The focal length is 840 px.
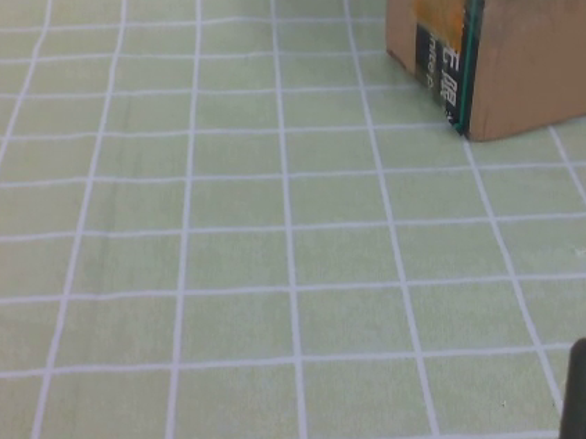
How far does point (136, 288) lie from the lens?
37.1cm

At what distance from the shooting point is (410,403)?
1.048ft

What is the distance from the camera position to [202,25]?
21.70 inches

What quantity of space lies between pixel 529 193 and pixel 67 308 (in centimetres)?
22.6

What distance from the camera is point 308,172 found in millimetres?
432

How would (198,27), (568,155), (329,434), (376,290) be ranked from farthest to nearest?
(198,27), (568,155), (376,290), (329,434)

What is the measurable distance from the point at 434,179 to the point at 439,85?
0.062 m

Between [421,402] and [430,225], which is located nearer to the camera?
[421,402]

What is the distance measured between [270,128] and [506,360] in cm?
19.4

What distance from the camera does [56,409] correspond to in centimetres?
32.2

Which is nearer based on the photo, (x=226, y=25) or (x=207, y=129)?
(x=207, y=129)

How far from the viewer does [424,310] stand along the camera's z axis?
14.02 inches

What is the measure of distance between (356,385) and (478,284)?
78mm

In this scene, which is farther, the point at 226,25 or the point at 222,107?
the point at 226,25

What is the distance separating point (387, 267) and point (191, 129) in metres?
0.150

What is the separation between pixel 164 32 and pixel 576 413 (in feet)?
1.566

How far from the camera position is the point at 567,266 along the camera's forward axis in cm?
37.4

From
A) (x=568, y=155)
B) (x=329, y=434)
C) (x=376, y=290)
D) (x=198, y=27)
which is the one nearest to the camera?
(x=329, y=434)

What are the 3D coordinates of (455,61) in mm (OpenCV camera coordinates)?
(84, -82, 433)

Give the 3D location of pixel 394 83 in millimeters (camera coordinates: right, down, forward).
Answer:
(60, -80, 496)

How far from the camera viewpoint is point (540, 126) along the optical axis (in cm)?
45.3

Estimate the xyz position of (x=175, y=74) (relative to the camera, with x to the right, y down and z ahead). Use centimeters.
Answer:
(-7.1, -8.7, 50.9)

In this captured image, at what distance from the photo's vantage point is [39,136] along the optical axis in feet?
1.513
